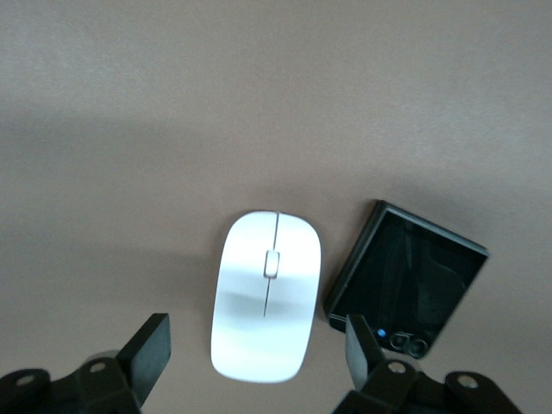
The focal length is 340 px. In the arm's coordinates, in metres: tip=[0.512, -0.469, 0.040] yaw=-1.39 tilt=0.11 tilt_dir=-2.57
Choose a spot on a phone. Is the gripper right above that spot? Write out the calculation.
Phone: at (404, 276)
Where the gripper would land: (258, 315)
Gap right in the picture ≈ 0.084 m
Gap up in the picture ≈ 0.018 m
Picture right, in the arm's axes = (cos(yaw), sin(yaw)) = (cos(-1.39), sin(-1.39)) = (0.180, -0.984)
Picture up, in the arm's axes = (-sin(yaw), cos(yaw)) = (0.984, 0.180)
Move = gap right × picture right + gap up × picture up = 0.084 × (0.180, -0.984) + 0.018 × (0.984, 0.180) = (0.033, -0.079) m
New position = tip + move = (0.512, -0.469) + (0.033, -0.079) = (0.545, -0.548) m
Length of the move = √(0.033² + (-0.079)²) = 0.086 m
Lined up (within 0.02 m)? 0.086 ≥ 0.02, so no
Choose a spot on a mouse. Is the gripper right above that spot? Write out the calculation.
Mouse: at (268, 297)
Where the gripper would land: (258, 315)
Gap right in the picture ≈ 0.005 m
Gap up in the picture ≈ 0.011 m
Picture right, in the arm's axes = (cos(yaw), sin(yaw)) = (cos(-1.39), sin(-1.39)) = (0.180, -0.984)
Picture up, in the arm's axes = (-sin(yaw), cos(yaw)) = (0.984, 0.180)
Move = gap right × picture right + gap up × picture up = 0.005 × (0.180, -0.984) + 0.011 × (0.984, 0.180) = (0.012, -0.003) m
New position = tip + move = (0.512, -0.469) + (0.012, -0.003) = (0.524, -0.472) m
Length of the move = √(0.012² + (-0.003)²) = 0.012 m
Lined up (within 0.02 m)? 0.012 < 0.02, so yes
